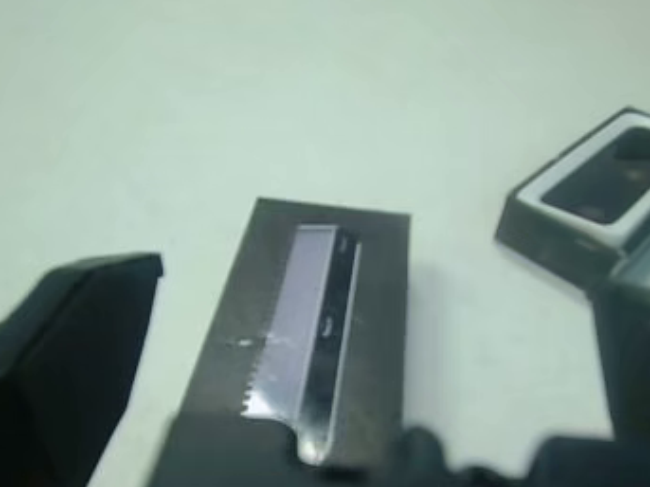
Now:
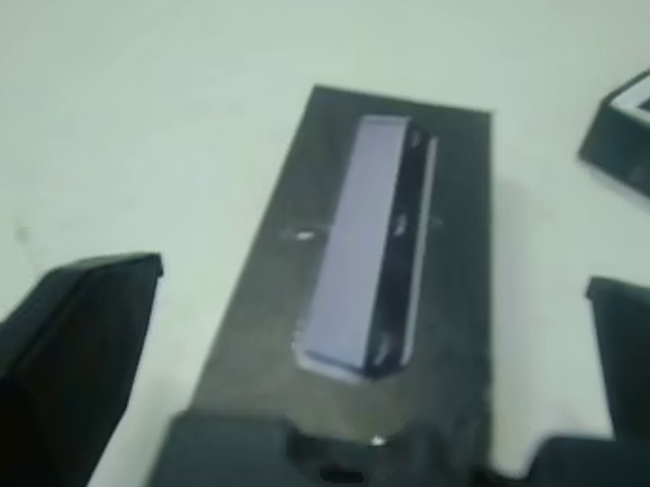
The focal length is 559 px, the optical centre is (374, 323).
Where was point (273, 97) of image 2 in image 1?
[227, 198]
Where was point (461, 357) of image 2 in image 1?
[375, 441]
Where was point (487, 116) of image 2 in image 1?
[407, 218]
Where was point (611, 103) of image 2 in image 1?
[516, 196]
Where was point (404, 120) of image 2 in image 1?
[333, 228]
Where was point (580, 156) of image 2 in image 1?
[496, 241]
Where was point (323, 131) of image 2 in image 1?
[266, 239]
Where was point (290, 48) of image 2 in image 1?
[242, 149]
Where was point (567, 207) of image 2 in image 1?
[484, 287]
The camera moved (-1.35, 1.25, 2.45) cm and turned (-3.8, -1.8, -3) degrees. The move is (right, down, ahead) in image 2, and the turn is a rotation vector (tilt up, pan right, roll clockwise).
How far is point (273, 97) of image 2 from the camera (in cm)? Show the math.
Match in image 1: (227, 198)
Lens distortion: small
Corrected for the turn = (227, 198) rotated by (3.8, 1.8, 3) degrees = (251, 152)
Disparity in y = 152 - 97 = 55 px
Pixels from centre = 152 - 323 = -171 px
Depth = (focal length · move down - pixels from centre · move ahead) / disparity = (559 · 1.25 - (-171) · 2.45) / 55 = (698.75 - (-418.95)) / 55 = 1117.7 / 55 = 20.3 cm
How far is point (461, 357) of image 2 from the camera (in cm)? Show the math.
Match in image 1: (375, 441)
Lens distortion: small
Corrected for the turn = (375, 441) rotated by (3.8, 1.8, 3) degrees = (387, 403)
Disparity in x = 387 - 461 = -74 px
Pixels from centre = 387 - 374 = 13 px
Depth = (focal length · move right - pixels from centre · move ahead) / disparity = (559 · (-1.35) - 13 · 2.45) / (-74) = (-754.65 - 31.85) / (-74) = -786.5 / (-74) = 10.6 cm
